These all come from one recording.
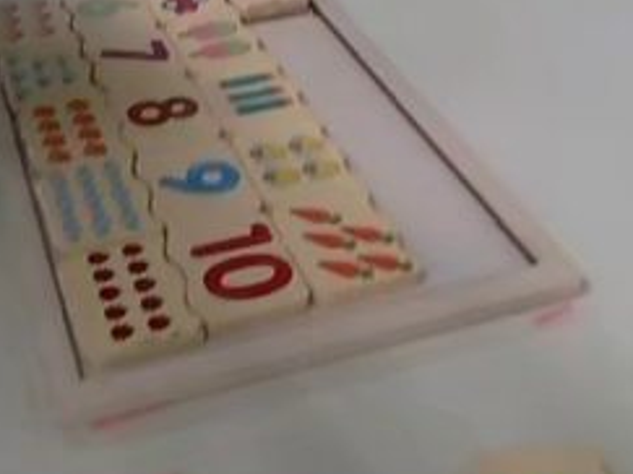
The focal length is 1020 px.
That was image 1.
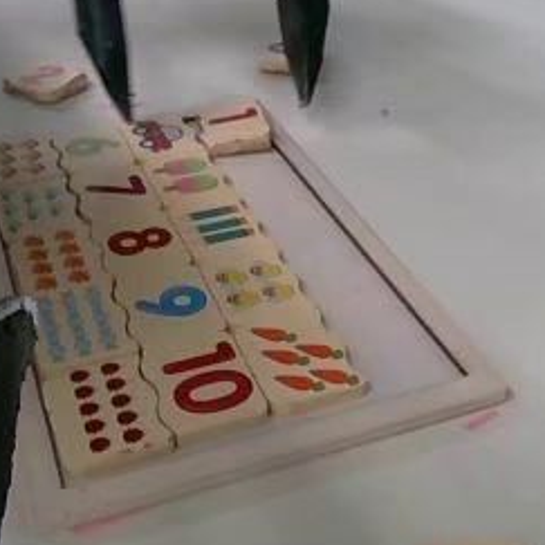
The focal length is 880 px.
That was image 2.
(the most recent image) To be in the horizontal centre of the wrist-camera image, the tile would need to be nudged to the right.
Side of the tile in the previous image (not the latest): left.
